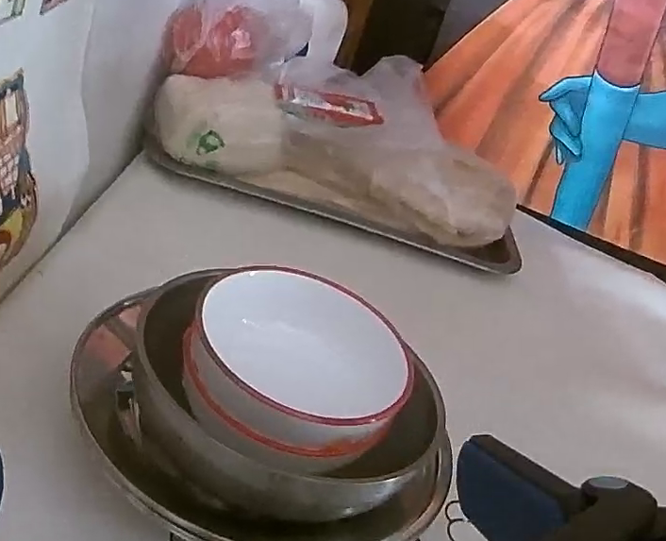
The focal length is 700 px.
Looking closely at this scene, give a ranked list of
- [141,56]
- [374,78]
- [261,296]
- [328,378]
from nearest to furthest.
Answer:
[328,378]
[261,296]
[141,56]
[374,78]

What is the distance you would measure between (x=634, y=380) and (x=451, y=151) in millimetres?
226

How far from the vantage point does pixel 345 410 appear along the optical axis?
0.25 meters

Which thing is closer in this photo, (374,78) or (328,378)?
(328,378)

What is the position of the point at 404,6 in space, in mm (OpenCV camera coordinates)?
(98, -336, 859)

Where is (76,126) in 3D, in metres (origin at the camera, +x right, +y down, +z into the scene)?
(-0.134, -0.077, 0.352)

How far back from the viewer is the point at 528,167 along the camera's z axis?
958 millimetres

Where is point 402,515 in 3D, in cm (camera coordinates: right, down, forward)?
(2.9, 9.4, 26.1)

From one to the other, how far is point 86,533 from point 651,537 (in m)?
0.21

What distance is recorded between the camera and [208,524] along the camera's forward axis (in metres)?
0.22

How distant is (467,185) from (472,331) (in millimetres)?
129

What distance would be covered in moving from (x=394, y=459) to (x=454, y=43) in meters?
0.74

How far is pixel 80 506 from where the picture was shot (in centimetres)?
24.6

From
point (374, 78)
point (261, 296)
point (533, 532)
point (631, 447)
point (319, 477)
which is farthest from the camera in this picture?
point (374, 78)

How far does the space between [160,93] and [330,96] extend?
0.13 m

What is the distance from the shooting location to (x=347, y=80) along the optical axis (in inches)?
21.77

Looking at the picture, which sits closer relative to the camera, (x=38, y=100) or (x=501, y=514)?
(x=501, y=514)

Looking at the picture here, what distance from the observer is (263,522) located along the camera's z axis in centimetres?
23.5

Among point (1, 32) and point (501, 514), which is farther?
point (1, 32)

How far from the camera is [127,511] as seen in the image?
25.4cm

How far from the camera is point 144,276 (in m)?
0.39

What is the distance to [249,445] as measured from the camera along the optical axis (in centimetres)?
23.3

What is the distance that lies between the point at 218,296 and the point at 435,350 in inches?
7.74
